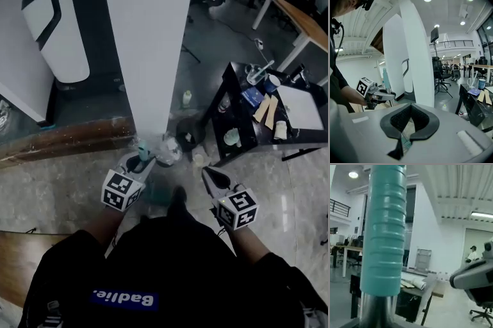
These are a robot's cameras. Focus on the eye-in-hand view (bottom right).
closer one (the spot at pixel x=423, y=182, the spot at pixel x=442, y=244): the spot at pixel x=423, y=182
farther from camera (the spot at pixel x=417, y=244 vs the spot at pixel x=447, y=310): the spot at pixel x=417, y=244
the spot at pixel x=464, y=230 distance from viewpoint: 5.12 meters
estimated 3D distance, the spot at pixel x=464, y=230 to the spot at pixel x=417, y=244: 2.14 meters
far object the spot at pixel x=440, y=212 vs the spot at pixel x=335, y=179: the spot at pixel x=335, y=179
